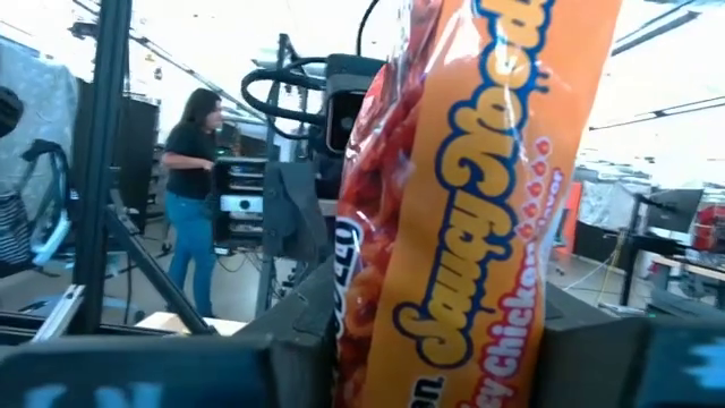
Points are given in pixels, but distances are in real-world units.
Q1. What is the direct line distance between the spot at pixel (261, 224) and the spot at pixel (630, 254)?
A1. 4.55 m

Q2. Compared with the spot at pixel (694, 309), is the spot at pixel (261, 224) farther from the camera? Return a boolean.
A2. False

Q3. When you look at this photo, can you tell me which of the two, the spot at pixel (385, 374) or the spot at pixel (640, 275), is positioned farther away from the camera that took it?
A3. The spot at pixel (640, 275)

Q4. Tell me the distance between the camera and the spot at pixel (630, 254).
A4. 3.76 m

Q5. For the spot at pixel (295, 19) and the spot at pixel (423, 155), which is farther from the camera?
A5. The spot at pixel (295, 19)

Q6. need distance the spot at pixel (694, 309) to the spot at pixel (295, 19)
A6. 4.63 m

